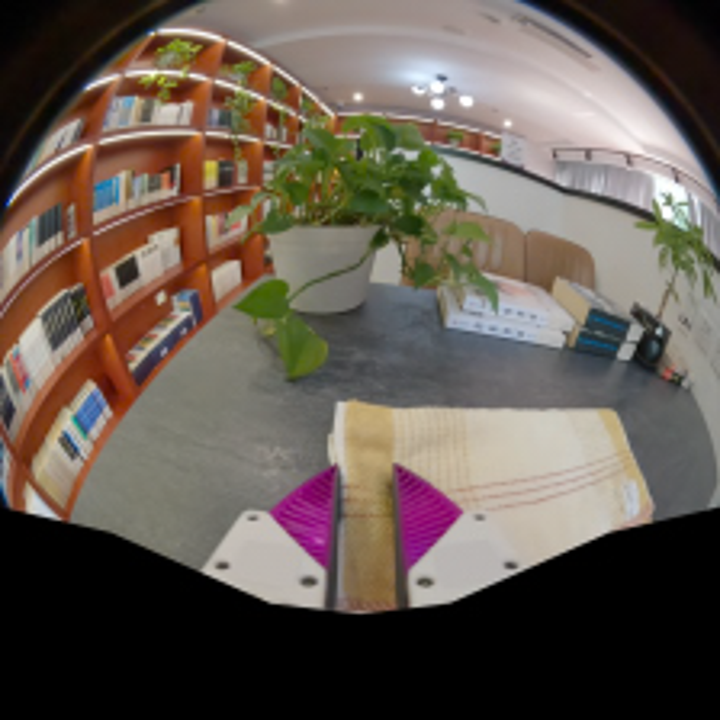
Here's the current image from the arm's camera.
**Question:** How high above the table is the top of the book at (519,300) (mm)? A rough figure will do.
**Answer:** 50 millimetres.

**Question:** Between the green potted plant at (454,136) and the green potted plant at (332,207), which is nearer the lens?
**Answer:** The green potted plant at (332,207).

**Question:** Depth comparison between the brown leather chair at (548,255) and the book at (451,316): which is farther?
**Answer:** The brown leather chair.

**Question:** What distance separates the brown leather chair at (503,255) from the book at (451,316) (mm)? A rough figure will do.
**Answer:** 606 millimetres.

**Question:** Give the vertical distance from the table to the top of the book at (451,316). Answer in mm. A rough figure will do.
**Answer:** 28 millimetres.

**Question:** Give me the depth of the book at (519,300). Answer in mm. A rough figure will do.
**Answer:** 402 millimetres.

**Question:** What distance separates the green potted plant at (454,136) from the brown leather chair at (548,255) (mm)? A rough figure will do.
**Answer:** 4125 millimetres.

